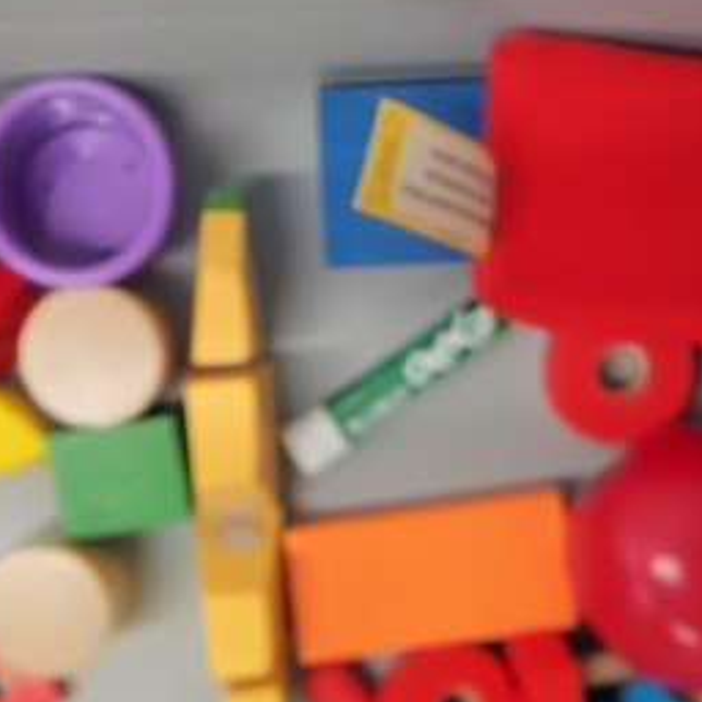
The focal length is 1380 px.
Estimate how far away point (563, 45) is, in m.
0.37
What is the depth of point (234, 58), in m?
0.40
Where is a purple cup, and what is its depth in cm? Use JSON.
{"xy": [72, 160], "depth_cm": 43.1}
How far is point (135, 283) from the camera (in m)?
0.45
